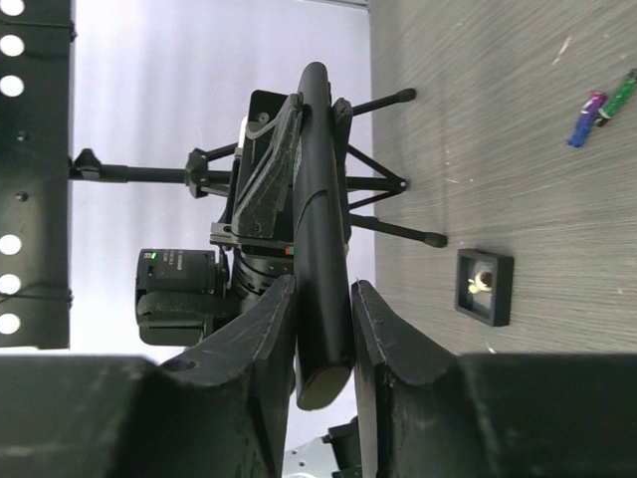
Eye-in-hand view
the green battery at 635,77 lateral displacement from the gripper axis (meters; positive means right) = +0.210
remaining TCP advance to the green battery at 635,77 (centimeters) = 19.0
